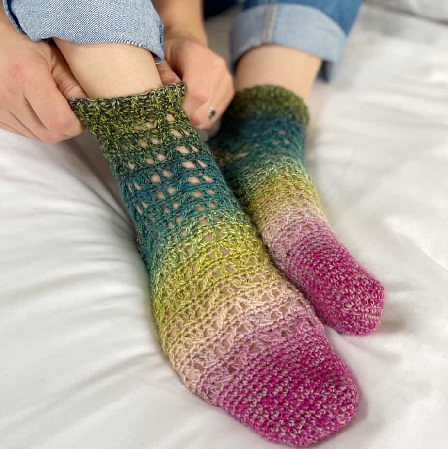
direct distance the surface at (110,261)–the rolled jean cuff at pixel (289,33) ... 31 cm
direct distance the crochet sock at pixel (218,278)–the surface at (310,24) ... 33 cm
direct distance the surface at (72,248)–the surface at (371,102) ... 36 cm
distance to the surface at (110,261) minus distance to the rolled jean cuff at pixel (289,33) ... -16 cm
